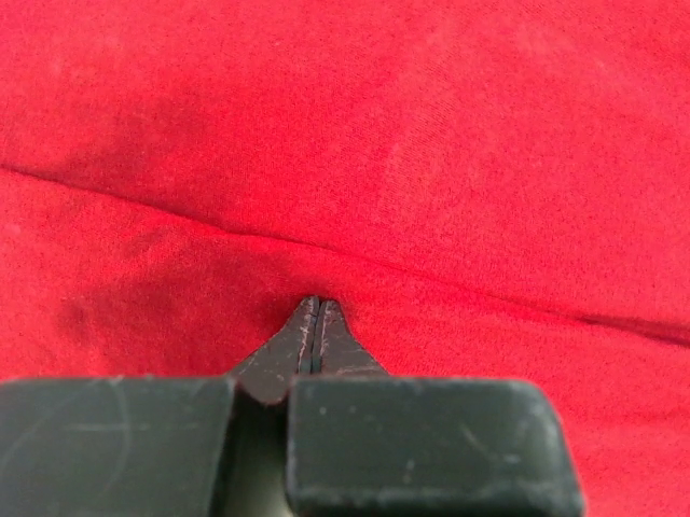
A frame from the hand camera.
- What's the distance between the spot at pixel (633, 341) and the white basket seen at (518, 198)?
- I don't see a white basket.
